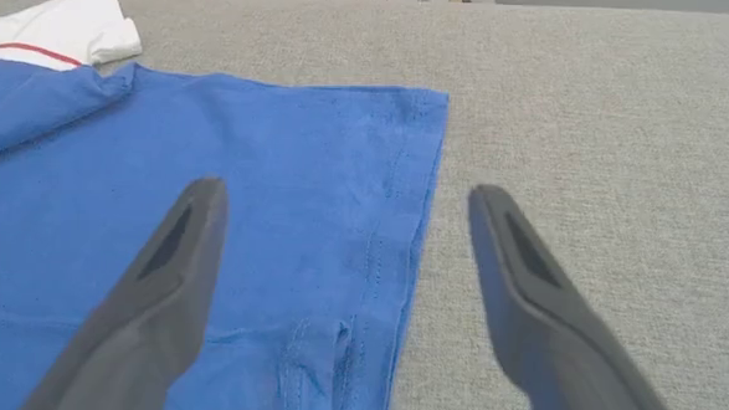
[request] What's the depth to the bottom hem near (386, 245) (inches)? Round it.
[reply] 10
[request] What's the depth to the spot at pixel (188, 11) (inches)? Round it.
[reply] 15
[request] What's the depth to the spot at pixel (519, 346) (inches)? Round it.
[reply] 3
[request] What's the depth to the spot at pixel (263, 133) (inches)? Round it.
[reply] 12
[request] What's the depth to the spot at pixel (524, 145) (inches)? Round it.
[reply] 12
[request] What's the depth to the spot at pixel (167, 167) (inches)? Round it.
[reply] 11
